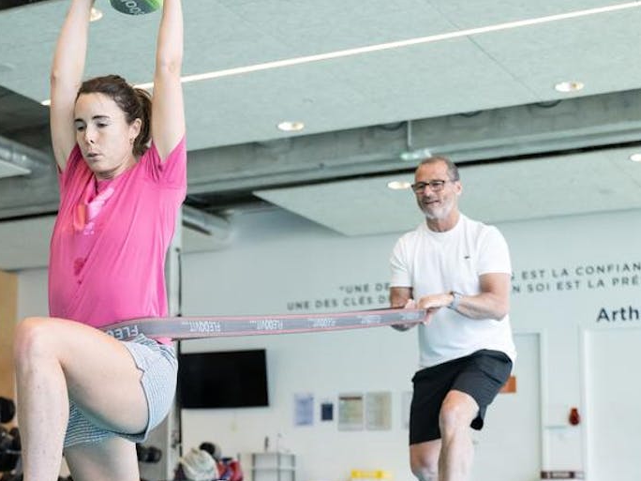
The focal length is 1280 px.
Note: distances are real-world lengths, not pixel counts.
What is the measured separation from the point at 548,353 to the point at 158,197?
10.1 metres

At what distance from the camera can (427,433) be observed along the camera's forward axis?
15.4 ft

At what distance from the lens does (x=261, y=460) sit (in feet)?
43.6

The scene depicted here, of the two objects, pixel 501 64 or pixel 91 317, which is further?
pixel 501 64

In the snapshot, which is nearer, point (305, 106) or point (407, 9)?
point (407, 9)

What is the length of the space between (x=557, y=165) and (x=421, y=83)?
2.23m

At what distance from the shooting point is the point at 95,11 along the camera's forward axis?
7.28m

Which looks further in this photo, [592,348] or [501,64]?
[592,348]

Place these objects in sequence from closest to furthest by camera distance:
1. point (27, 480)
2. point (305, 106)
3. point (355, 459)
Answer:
point (27, 480) → point (305, 106) → point (355, 459)

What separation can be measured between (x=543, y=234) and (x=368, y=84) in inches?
173

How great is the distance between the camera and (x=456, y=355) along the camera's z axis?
467cm

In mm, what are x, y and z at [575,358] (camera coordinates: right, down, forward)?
(2416, 1121, 12330)

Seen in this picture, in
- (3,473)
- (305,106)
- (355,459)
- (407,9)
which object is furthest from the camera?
(355,459)

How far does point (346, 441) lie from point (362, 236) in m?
2.13

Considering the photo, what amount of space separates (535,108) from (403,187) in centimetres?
178

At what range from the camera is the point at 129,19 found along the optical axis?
7405 millimetres

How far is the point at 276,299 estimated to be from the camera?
45.2ft

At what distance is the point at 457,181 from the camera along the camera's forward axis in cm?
482

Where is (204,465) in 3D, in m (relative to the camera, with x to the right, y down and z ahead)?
(-0.97, 1.89, 10.68)

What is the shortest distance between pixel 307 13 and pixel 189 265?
7306mm

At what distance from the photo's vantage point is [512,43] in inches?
318

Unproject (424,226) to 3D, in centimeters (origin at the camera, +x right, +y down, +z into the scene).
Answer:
(40, -5, 494)

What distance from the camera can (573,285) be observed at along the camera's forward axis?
41.0 feet
